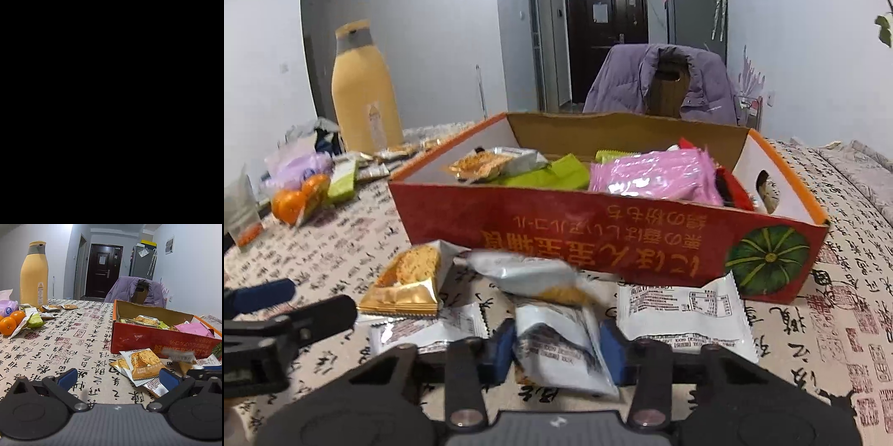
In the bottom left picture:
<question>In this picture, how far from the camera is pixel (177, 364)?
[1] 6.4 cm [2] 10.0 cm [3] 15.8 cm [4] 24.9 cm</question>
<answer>4</answer>
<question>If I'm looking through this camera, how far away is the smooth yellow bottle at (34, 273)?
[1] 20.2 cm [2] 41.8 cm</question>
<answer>2</answer>
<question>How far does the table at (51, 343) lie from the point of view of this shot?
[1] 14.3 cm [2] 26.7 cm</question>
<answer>2</answer>
